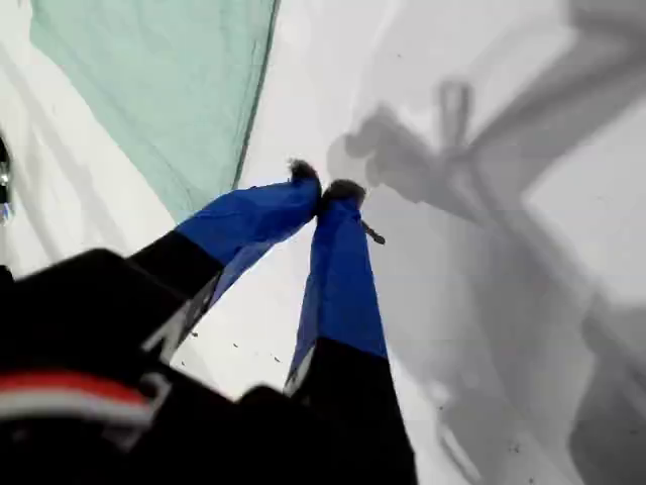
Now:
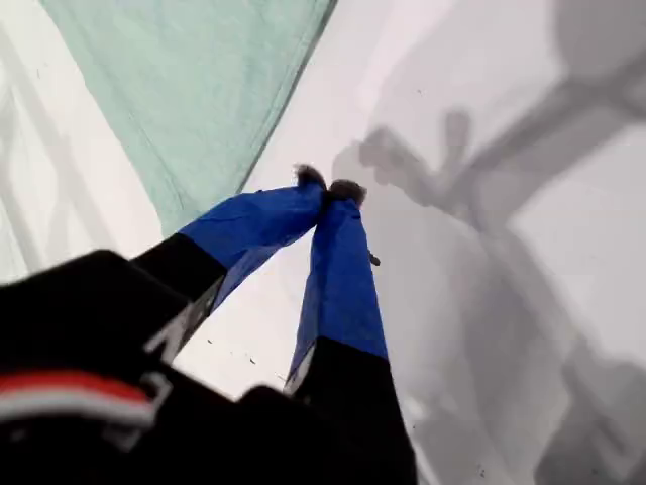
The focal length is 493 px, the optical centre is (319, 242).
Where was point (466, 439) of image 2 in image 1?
[494, 413]
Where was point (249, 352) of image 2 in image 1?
[273, 351]
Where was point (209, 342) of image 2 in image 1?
[235, 345]
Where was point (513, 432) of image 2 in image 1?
[541, 400]
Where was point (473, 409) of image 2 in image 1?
[497, 381]
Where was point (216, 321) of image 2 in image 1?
[238, 326]
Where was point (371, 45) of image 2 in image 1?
[344, 18]
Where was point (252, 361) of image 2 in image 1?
[277, 359]
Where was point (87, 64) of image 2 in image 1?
[93, 92]
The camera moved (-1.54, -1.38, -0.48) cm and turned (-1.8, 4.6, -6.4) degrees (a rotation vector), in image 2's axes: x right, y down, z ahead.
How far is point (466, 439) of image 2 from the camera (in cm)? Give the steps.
Same point in image 1: (494, 413)
Lens distortion: small
Without the rotation = (494, 413) rotated by (1.8, -4.6, 6.4) degrees = (431, 408)
Shift in x = 431 − 466 = -35 px
Pixels from centre = 431 − 319 = 112 px
Depth = (focal length × move right − pixels from centre × move ahead) ÷ shift = (493 × (-1.54) − 112 × (-0.48)) ÷ (-35) = (-759.22 − (-53.76)) ÷ (-35) = -705.46 ÷ (-35) = 20.2 cm
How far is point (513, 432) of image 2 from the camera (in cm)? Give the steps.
Same point in image 1: (541, 400)
Lens distortion: small
Without the rotation = (541, 400) rotated by (1.8, -4.6, 6.4) degrees = (476, 399)
Shift in x = 476 − 513 = -37 px
Pixels from centre = 476 − 319 = 157 px
Depth = (focal length × move right − pixels from centre × move ahead) ÷ shift = (493 × (-1.54) − 157 × (-0.48)) ÷ (-37) = (-759.22 − (-75.36)) ÷ (-37) = -683.86 ÷ (-37) = 18.5 cm
